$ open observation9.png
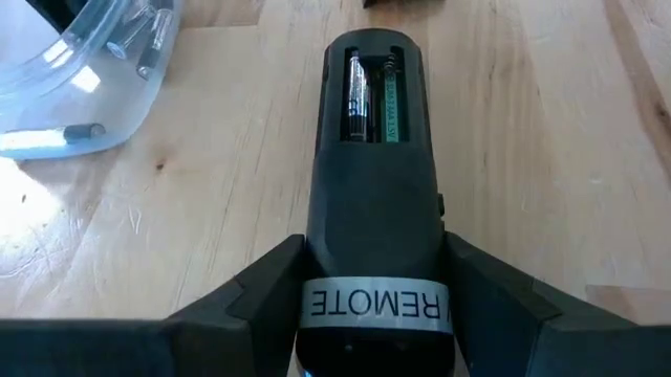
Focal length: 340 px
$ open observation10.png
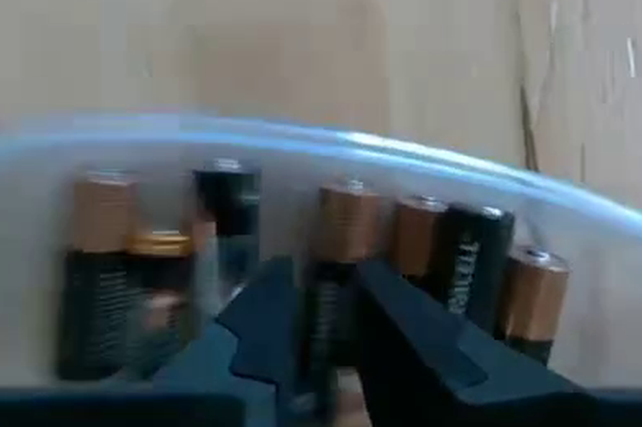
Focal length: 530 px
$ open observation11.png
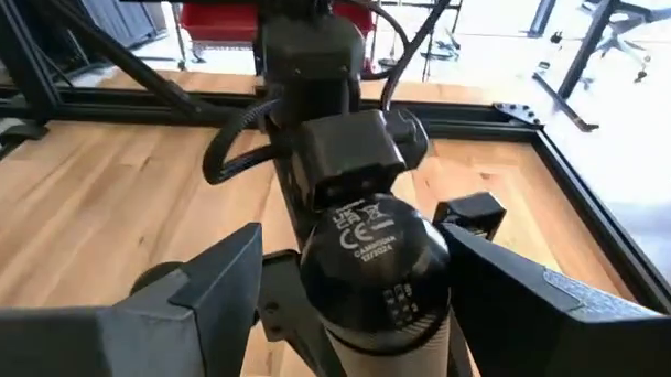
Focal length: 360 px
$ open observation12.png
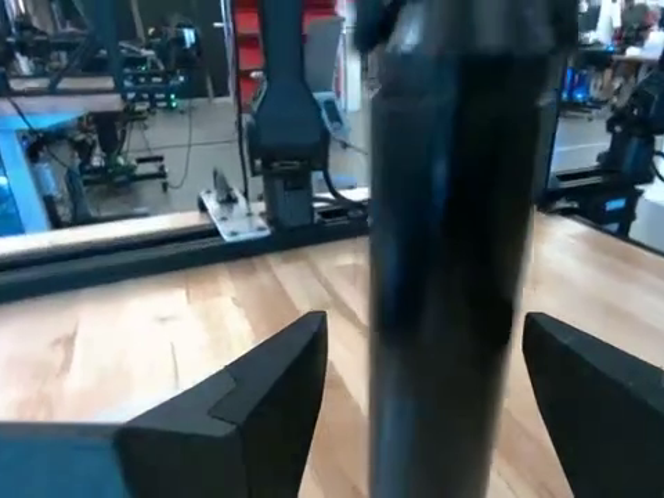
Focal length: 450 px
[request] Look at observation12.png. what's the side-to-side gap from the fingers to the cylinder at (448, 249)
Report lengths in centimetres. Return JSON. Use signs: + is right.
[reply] {"right_cm": 0.3}
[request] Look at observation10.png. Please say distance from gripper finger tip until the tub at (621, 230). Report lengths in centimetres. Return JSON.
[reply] {"result_cm": 6.9}
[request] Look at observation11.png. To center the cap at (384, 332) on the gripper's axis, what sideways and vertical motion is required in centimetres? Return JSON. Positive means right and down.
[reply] {"right_cm": 0.3, "down_cm": 0.3}
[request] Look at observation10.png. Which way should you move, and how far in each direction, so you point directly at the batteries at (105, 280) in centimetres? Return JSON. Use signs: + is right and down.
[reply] {"right_cm": -4.5, "down_cm": -0.4}
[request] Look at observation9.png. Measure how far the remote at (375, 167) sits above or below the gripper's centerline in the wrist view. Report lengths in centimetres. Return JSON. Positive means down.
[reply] {"down_cm": -2.6}
